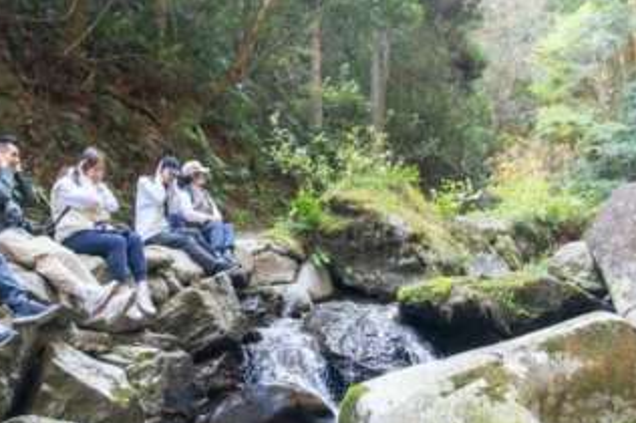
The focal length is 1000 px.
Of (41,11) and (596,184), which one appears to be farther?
(596,184)

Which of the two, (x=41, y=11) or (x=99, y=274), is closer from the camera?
(x=99, y=274)

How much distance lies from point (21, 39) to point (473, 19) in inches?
599

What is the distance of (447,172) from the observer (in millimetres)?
25439

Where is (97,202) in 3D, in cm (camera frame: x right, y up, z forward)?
(-212, 9, 959)

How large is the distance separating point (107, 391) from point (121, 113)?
8.26m

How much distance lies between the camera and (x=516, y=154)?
33.0m

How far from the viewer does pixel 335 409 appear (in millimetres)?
9763

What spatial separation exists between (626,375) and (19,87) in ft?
33.0

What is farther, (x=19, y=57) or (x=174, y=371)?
(x=19, y=57)

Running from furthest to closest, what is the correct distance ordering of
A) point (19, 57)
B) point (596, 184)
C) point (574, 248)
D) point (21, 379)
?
point (596, 184) → point (19, 57) → point (574, 248) → point (21, 379)

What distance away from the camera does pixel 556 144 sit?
1285 inches

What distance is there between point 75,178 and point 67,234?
2.29 ft

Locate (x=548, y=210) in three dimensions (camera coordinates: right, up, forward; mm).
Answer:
(4151, 28, 18349)

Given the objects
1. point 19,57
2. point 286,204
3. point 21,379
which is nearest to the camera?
point 21,379

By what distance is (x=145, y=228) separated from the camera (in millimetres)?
10971

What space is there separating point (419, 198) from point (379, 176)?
71 cm

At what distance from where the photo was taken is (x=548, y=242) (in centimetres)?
1777

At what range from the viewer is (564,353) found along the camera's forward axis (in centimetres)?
700

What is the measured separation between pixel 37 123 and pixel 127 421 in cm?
684

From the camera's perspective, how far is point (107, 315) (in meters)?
9.12

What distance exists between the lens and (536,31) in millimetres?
34550

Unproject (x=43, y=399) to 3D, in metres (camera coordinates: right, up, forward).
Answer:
(-2.23, -1.52, 8.13)
